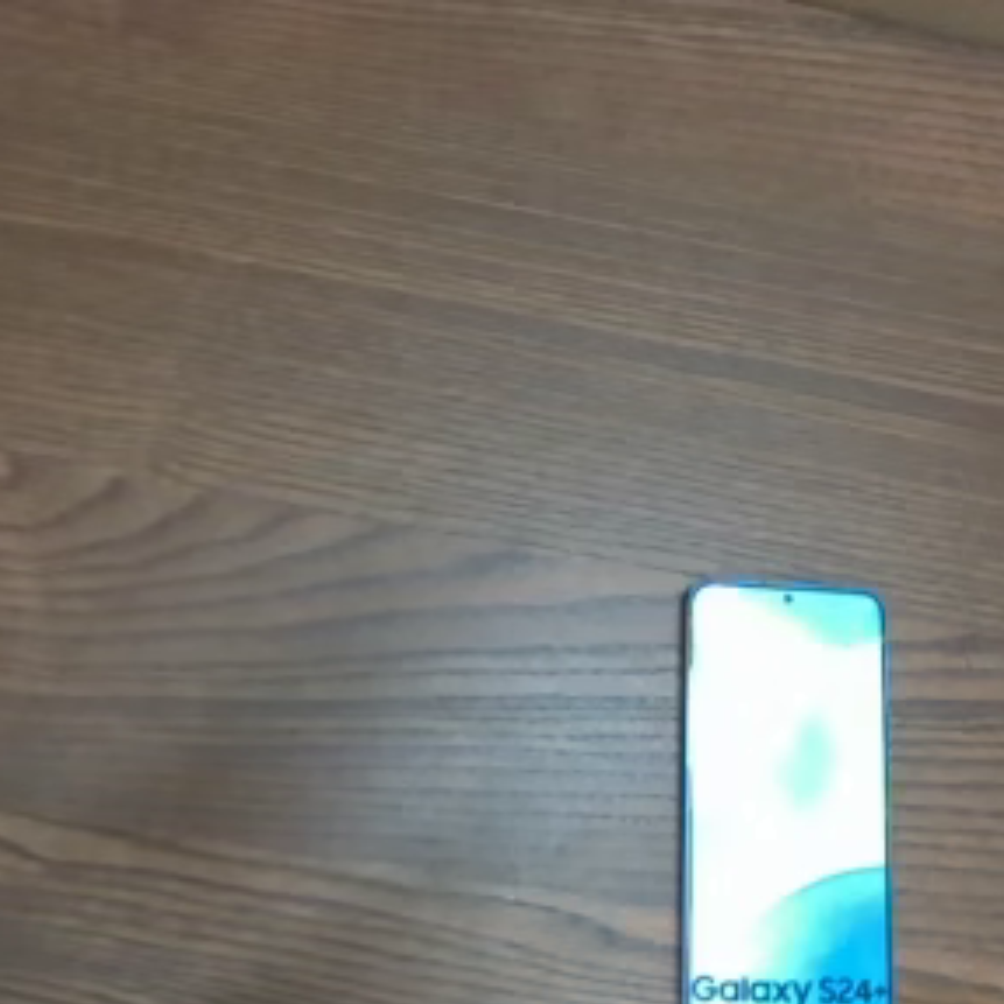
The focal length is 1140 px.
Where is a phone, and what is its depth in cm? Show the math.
Location: (788, 897)
Edges: (683, 806), (886, 806)
Span in the image = 886 - 683 = 203 px
Actual span ≈ 7.4 cm
Distance = focal length · actual span / span in the image = 1140 · 7.4 / 203 = 41.6 cm
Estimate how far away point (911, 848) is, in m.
0.416
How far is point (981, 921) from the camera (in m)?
0.415
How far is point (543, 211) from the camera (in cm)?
43.9
